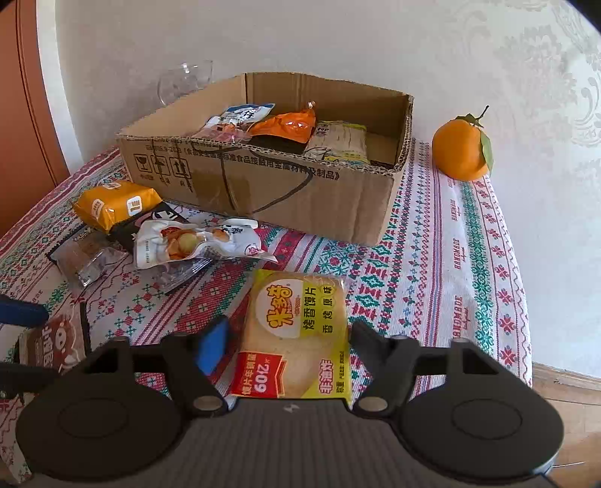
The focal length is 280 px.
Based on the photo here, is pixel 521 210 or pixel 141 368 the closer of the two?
pixel 141 368

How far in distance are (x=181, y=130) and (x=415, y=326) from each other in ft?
1.025

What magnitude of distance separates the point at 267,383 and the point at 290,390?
11mm

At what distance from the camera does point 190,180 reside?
0.211 metres

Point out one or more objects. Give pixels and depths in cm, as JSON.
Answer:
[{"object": "open cardboard box", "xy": [301, 196], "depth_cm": 18.1}, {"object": "orange", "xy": [460, 149], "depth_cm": 27.4}]

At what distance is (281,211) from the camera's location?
0.655ft

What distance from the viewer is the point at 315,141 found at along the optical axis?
27.5 centimetres

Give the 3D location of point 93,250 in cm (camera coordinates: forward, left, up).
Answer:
(18.0, 15.5, 0.5)

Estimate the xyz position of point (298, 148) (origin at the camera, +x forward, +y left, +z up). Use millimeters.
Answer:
(288, -8, 118)

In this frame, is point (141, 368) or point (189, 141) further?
point (189, 141)

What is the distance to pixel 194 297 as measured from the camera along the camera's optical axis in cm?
17.6

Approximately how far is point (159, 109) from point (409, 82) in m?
0.334

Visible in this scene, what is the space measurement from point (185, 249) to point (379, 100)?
0.317 meters

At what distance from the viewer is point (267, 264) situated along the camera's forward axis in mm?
198

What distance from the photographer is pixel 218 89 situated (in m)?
0.320

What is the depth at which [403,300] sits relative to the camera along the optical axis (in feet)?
0.586

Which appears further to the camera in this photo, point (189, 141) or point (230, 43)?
point (230, 43)

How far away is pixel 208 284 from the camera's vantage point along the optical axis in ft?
0.602
